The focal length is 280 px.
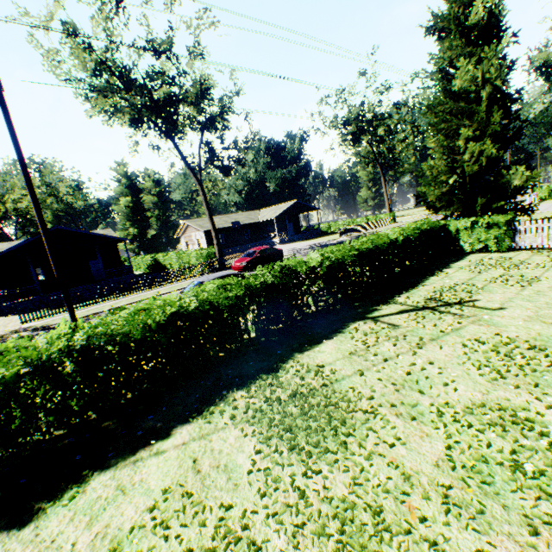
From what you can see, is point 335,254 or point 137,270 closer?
point 335,254

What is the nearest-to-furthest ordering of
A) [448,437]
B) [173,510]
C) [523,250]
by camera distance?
1. [173,510]
2. [448,437]
3. [523,250]

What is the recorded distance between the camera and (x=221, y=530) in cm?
317

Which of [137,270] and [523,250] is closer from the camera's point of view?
[523,250]

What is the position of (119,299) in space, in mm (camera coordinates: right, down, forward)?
(-11415, 1729, 20125)

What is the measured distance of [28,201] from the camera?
202ft

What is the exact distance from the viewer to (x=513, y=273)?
1005 cm

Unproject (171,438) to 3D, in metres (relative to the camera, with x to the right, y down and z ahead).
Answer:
(-1.83, 2.84, 4.82)

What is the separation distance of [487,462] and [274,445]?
2.76 meters

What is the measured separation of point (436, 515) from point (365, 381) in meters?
2.49

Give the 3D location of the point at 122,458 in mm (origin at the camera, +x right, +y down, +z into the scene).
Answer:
(-2552, 3023, 4574)

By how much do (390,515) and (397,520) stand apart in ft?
0.32

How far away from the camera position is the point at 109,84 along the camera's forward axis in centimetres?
2019

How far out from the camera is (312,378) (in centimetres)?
578

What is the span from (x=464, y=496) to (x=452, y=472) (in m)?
0.30

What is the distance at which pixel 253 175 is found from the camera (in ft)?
207

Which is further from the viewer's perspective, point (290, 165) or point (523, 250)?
point (290, 165)

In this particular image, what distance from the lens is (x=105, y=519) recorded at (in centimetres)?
356

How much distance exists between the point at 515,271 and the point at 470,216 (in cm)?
963

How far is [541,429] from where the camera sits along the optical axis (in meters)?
3.58

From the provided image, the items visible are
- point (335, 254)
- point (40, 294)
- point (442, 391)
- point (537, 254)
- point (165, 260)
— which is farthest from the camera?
point (165, 260)

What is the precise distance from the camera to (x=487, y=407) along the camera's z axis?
13.8ft

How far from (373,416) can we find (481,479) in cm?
147
